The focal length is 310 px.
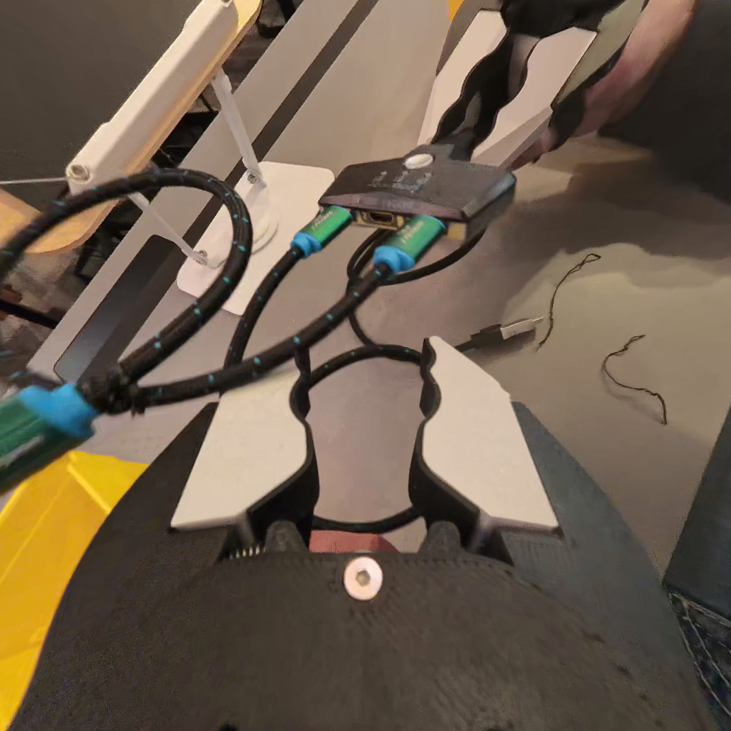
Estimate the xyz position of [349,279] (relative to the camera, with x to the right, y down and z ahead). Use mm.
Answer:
(-17, -94, 336)

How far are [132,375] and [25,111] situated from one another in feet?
0.926

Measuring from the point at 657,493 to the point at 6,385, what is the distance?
2.986 meters

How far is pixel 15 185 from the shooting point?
8.55 inches

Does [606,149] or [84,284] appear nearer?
[606,149]

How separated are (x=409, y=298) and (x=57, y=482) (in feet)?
1.146

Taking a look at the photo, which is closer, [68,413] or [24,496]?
[68,413]

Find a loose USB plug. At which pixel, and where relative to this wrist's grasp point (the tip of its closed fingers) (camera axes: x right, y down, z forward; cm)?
(510, 330), offset (12.1, -1.9, 11.4)

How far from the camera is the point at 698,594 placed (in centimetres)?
19.2

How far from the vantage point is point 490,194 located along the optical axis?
0.128 metres

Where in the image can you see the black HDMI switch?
(419, 190)

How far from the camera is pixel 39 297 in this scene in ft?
6.245

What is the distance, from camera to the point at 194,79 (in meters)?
0.257

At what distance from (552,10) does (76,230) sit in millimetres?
343

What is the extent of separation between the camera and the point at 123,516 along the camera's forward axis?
62mm

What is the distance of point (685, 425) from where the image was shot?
0.208 metres

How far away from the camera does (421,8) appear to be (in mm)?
462

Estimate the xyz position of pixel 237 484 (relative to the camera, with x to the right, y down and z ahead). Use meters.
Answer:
(-0.028, 0.026, 0.068)

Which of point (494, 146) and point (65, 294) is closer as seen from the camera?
point (494, 146)
